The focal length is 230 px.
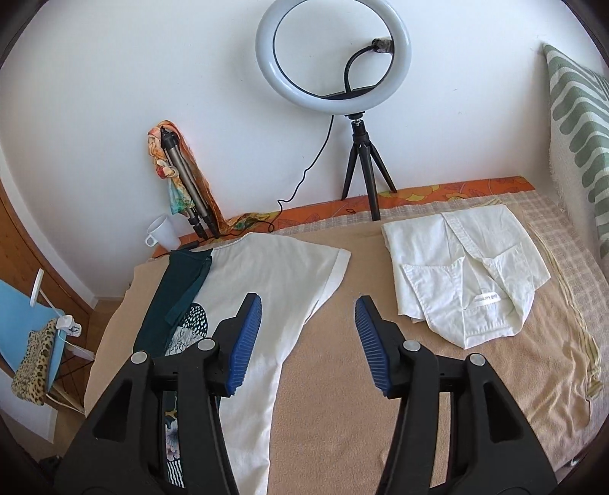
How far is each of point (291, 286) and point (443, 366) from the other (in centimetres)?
33.9

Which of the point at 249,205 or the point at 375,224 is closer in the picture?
the point at 375,224

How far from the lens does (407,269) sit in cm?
30.3

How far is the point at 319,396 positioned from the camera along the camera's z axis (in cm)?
24.5

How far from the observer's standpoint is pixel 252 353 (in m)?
0.314

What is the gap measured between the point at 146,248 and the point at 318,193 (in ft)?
2.277

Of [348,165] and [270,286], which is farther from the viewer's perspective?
[348,165]

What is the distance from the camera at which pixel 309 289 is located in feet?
1.213

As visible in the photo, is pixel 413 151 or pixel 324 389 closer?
pixel 324 389

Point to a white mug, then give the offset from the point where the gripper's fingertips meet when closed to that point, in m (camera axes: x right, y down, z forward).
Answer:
(162,232), offset (-0.419, -0.058, 0.462)

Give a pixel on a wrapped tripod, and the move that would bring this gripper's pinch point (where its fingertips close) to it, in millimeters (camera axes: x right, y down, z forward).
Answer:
[182, 179], offset (-296, -179, 363)

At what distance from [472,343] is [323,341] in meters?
0.206

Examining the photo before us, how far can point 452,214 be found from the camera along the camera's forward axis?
0.360 meters

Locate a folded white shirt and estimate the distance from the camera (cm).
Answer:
[464,266], 28.3 cm

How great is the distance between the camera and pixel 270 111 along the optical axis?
435 millimetres

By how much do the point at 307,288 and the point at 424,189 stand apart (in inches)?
14.79

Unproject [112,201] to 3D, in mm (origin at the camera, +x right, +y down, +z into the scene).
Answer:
(-693, -136, 614)

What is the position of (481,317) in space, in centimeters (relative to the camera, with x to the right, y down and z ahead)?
(22.9, 10.2, 23.1)

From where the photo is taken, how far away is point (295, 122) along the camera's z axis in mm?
450

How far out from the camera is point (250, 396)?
0.261 metres

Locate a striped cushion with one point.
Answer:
(579, 125)
